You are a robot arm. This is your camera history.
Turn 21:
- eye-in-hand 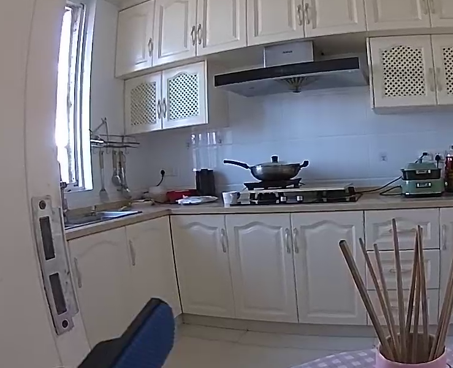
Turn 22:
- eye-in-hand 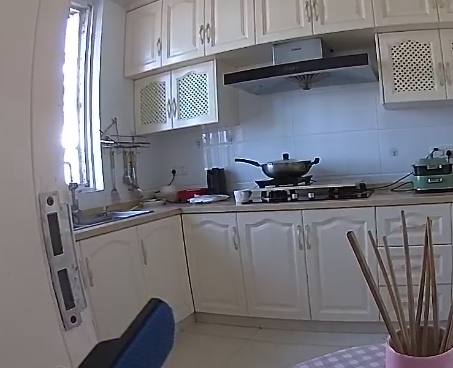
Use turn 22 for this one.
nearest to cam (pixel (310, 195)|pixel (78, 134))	pixel (310, 195)
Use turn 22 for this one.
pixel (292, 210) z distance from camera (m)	2.1
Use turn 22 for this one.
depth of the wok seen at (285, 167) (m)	2.3
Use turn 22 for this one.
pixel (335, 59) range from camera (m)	2.0
